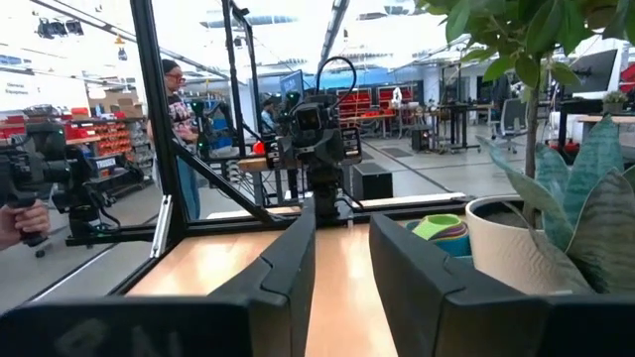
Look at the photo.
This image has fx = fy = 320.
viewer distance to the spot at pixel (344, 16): 4.6 meters
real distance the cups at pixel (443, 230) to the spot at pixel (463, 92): 4.6 meters
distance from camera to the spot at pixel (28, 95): 3.5 meters
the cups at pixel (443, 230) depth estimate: 0.5 meters
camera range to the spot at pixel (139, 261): 0.7 meters
